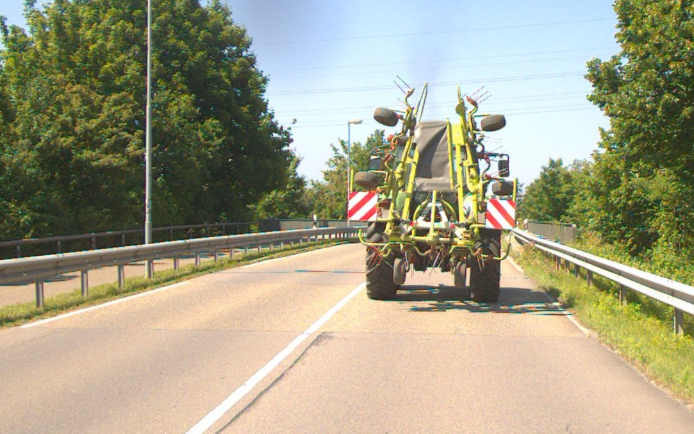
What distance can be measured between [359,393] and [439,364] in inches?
67.7

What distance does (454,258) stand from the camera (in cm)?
1734

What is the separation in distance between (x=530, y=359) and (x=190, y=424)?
4.36 m

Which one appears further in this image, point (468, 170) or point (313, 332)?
point (468, 170)

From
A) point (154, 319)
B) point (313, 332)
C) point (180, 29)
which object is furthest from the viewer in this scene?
point (180, 29)

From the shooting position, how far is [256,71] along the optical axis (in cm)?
5180

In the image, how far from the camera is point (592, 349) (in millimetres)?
11598

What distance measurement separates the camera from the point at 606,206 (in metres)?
36.2

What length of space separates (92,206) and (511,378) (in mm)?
26913

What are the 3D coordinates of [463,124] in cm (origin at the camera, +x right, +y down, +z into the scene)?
(172, -132, 1523)

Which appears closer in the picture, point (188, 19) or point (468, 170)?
point (468, 170)

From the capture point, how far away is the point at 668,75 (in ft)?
80.9

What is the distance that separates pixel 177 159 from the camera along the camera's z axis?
41494mm

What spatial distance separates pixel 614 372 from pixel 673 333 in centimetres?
243

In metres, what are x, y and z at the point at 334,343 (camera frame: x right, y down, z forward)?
(-0.14, 1.39, 12.06)

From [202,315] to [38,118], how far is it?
56.6ft

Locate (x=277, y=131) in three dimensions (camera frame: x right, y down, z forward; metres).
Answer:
(-3.39, -4.02, 51.52)

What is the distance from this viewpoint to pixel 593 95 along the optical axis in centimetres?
2780

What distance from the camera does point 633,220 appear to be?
35589 millimetres

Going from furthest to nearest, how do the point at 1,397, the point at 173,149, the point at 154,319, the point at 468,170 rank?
the point at 173,149
the point at 468,170
the point at 154,319
the point at 1,397

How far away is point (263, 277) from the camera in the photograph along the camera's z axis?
77.0 feet

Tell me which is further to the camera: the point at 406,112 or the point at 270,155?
the point at 270,155

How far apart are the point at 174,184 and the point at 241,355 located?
30.9 m
